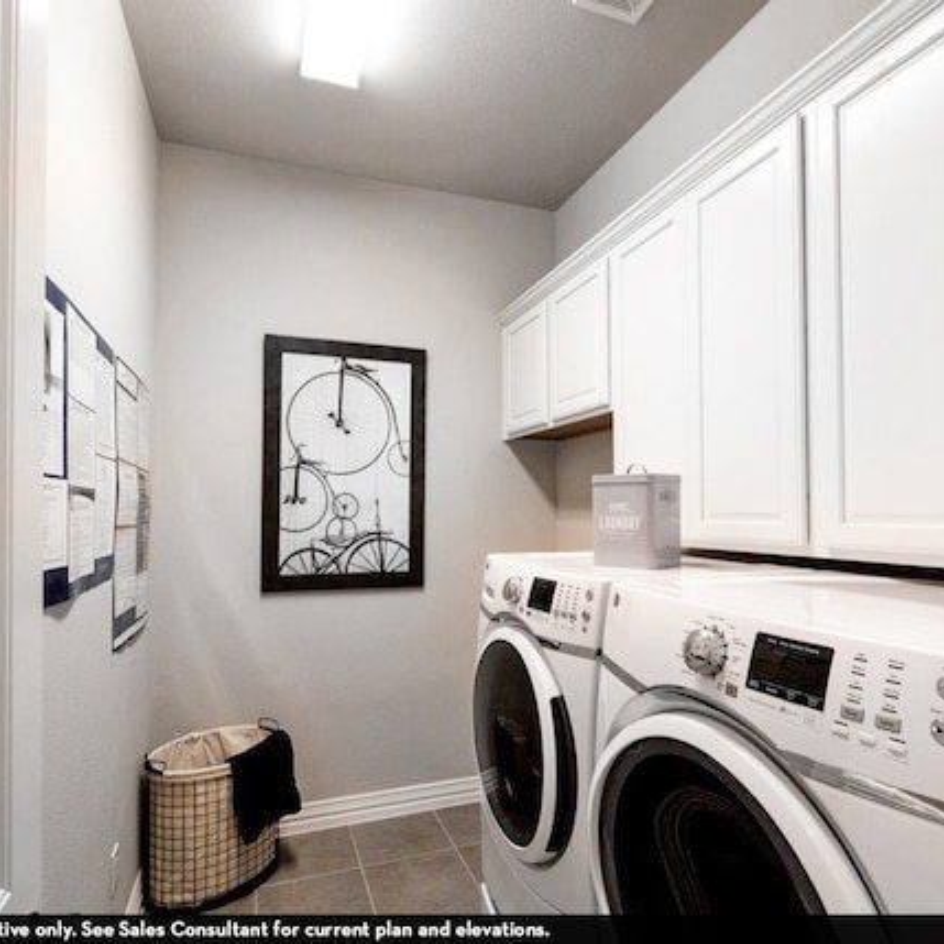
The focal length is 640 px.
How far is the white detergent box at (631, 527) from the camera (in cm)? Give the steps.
Opposite edges: (637, 473), (637, 569)
Physical size ≈ 23.9 cm
Size in pixels = 569 - 473 = 96 px
Depth = focal length × physical size / size in pixels = 640 × 23.9 / 96 = 159.3 cm
